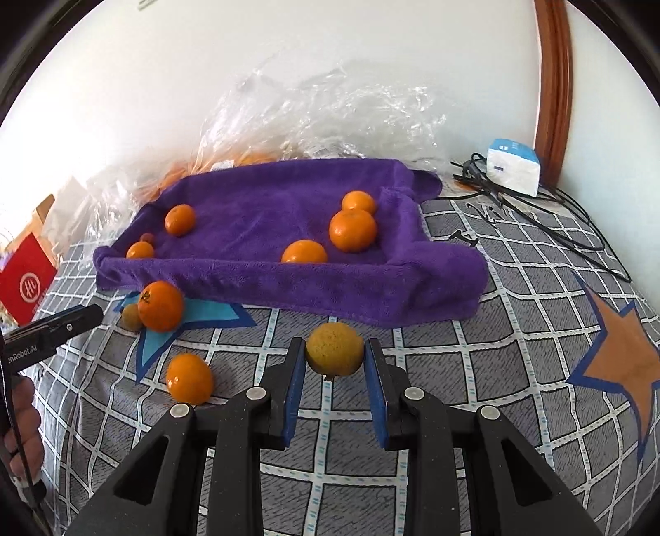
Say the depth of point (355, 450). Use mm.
110 millimetres.

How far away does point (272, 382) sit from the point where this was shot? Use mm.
83 millimetres.

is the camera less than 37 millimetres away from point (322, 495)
No.

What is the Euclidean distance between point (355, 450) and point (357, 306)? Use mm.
88 millimetres.

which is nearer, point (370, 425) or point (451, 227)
Point (370, 425).

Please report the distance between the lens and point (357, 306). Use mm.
161 millimetres.

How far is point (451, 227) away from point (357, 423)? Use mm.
197 millimetres.

